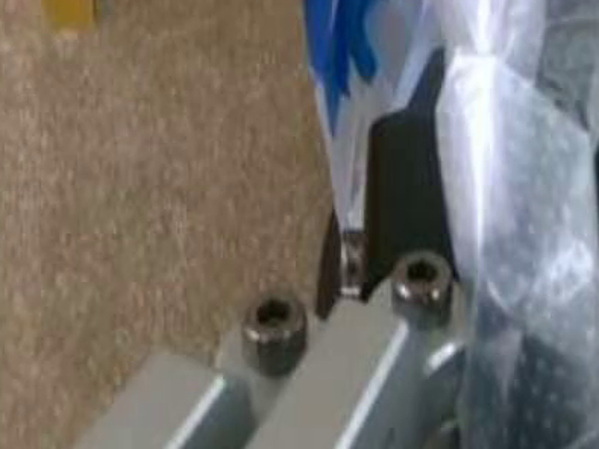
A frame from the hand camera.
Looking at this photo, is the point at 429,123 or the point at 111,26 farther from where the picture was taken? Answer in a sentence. The point at 111,26 is deeper.
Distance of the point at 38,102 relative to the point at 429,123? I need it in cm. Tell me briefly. About 35.9 cm.
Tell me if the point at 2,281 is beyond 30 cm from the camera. yep
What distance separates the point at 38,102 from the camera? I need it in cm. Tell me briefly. About 43.7 cm.
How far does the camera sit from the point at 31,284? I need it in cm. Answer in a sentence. I'd estimate 41.5 cm.
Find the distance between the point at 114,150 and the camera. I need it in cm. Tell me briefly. Looks like 43.6 cm.
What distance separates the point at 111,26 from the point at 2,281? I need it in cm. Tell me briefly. Best guess: 12.4 cm.
